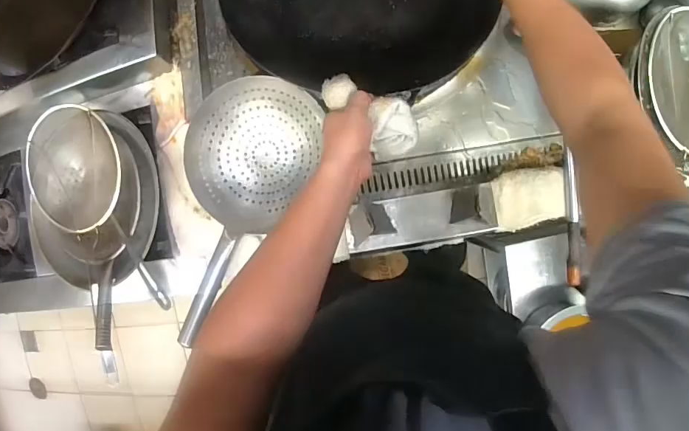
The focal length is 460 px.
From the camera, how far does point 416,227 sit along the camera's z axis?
2.411 feet

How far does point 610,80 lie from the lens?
13.87 inches

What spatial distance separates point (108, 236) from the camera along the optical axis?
75.4 cm

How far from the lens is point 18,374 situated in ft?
5.327

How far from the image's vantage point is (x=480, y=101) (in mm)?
791

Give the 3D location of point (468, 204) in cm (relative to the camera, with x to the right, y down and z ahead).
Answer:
(20.2, -1.8, 72.1)

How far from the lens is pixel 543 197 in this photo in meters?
0.718

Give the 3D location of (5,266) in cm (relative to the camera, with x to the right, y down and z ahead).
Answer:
(-83.5, 13.6, 88.6)

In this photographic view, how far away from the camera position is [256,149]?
76.8 centimetres

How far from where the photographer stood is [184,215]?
0.768 metres

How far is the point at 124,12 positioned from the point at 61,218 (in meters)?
0.417

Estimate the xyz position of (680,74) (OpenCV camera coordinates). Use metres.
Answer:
(0.539, -0.219, 0.552)

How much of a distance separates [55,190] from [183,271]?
1.036 feet

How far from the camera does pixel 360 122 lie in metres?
0.521
